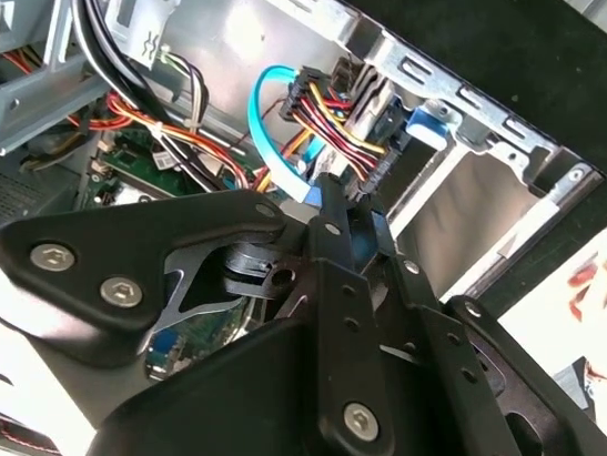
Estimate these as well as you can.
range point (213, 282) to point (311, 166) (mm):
175
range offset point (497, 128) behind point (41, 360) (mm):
96
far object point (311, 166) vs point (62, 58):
point (311, 166)
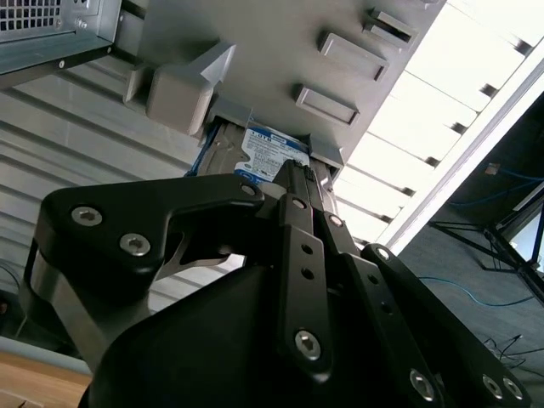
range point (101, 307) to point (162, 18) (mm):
276
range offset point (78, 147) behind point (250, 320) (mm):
274
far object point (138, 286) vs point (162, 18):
point (162, 18)
